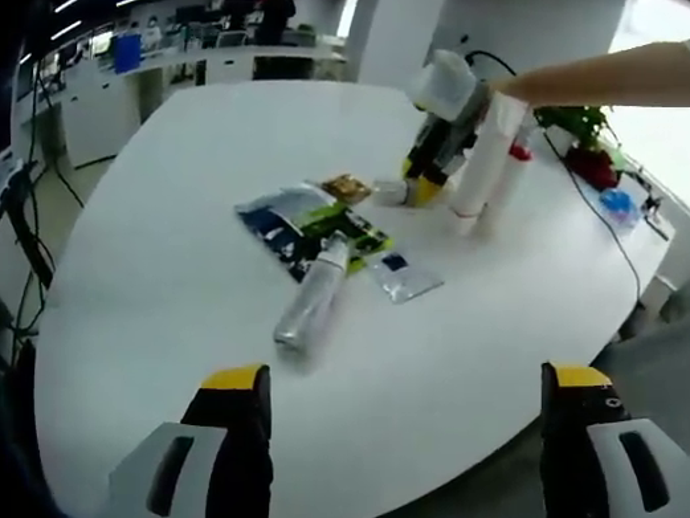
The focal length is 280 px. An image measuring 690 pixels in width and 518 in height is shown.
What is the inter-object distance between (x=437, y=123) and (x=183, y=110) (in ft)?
2.142

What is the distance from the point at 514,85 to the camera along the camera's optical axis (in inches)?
9.38

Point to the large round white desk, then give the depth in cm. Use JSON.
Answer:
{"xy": [172, 293], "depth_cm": 22.7}

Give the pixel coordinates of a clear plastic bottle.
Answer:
(311, 300)

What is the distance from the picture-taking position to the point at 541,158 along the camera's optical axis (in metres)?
0.736

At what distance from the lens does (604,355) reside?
0.216 m

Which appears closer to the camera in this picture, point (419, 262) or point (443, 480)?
point (443, 480)

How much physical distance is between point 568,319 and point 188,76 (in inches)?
214.00

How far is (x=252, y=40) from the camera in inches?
112.47

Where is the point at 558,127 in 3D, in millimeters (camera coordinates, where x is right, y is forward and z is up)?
(720, 685, 462)

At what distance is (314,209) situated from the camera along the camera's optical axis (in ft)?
1.096

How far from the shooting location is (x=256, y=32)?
2703 mm

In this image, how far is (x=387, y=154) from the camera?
49.0cm

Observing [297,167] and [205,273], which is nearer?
[205,273]

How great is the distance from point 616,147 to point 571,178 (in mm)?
710

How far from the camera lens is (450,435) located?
0.553 ft

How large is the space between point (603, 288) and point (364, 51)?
2.722 meters

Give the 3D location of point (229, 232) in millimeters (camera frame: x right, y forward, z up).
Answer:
(-129, 293, 28)

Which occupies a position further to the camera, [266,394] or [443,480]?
[443,480]
